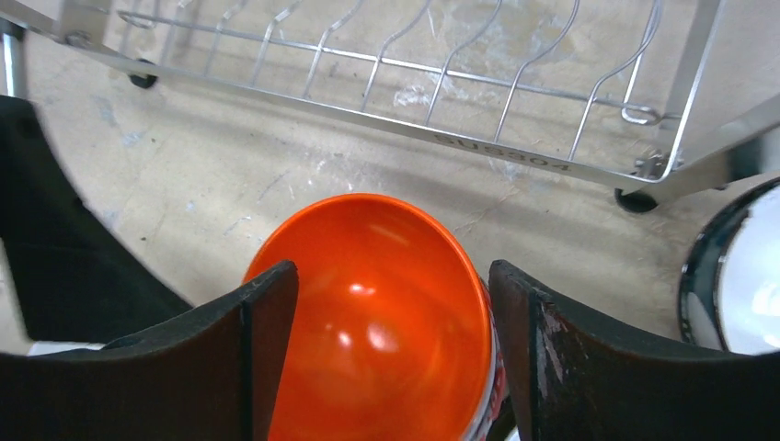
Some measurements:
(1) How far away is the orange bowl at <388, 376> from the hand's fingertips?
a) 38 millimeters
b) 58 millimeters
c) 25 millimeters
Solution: b
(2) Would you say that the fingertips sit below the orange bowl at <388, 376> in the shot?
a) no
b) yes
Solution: a
